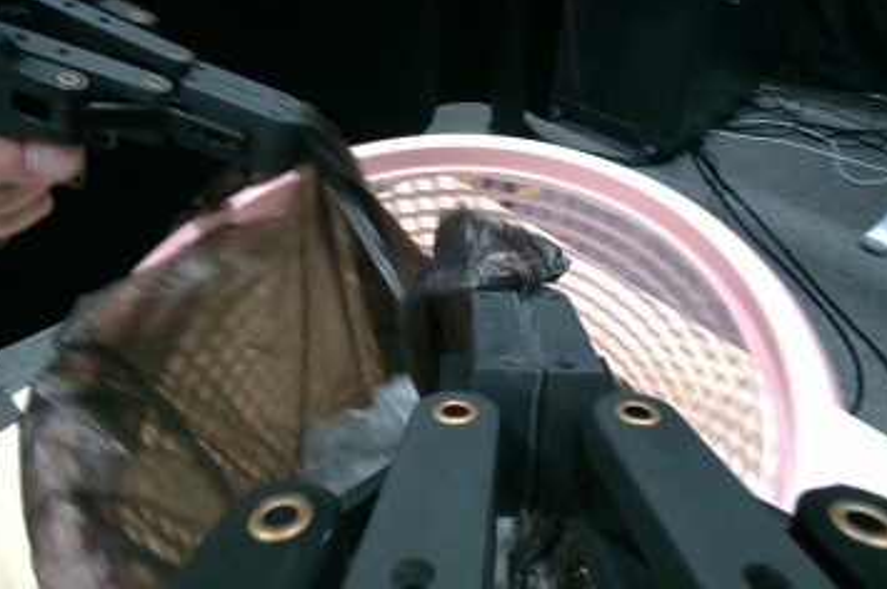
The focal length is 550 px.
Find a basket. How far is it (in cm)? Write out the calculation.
Location: (695, 320)
Endpoints: (437, 135), (810, 412)
Size in pixels = sqrt((810 - 437)^2 + (412 - 135)^2) = 465 px
Real size ≈ 21.6 cm
Depth = focal length * real size / size in pixels = 550 * 21.6 / 465 = 25.5 cm
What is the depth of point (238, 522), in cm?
5.6
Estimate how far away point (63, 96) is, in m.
0.149
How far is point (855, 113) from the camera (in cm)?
191.6
